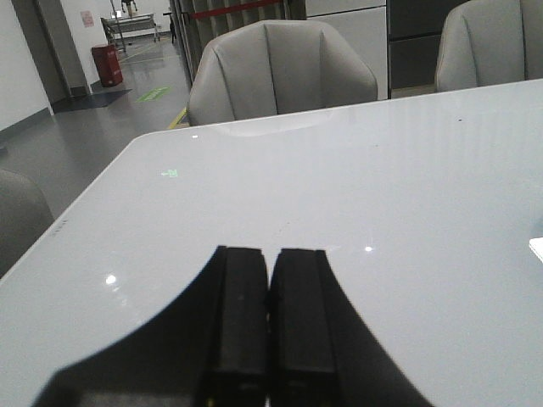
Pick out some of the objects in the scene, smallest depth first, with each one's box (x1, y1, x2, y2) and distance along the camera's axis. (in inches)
1. metal desk: [0, 81, 543, 407]; 18.4 in
2. gray upholstered chair: [0, 170, 53, 277]; 28.7 in
3. gray upholstered chair: [435, 0, 543, 92]; 38.8 in
4. gray upholstered chair: [188, 20, 378, 125]; 44.9 in

